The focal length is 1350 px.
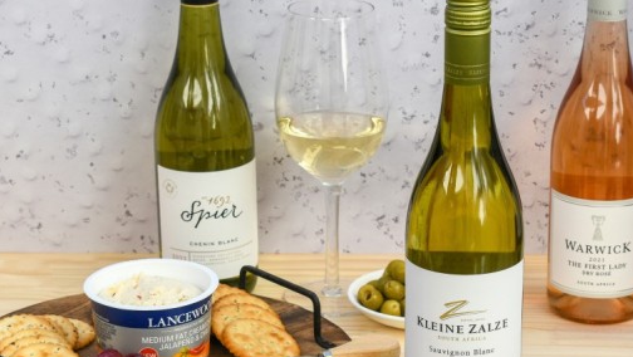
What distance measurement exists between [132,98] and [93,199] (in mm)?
127

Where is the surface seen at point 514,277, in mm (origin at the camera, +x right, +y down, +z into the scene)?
(152, 76, 1029)

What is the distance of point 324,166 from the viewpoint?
1.33 meters

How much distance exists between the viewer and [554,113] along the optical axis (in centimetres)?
143

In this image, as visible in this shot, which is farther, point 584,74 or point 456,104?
point 584,74

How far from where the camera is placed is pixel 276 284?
138 centimetres

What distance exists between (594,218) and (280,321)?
31 cm

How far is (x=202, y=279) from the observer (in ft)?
3.90

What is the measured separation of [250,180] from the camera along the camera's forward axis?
4.47 ft

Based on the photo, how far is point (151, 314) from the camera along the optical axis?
1123 millimetres

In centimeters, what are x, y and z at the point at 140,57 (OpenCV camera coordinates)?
(-19, -13, 144)

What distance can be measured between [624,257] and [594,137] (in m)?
0.12

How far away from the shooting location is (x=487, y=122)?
3.49 feet

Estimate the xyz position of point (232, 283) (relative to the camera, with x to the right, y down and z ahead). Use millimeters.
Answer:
(-85, 107, 1376)

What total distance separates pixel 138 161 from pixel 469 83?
58cm

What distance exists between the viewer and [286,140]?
1313 millimetres

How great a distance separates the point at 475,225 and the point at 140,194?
53cm

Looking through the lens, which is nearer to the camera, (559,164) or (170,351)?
(170,351)

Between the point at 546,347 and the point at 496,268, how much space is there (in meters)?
0.21

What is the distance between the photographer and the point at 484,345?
1028 millimetres
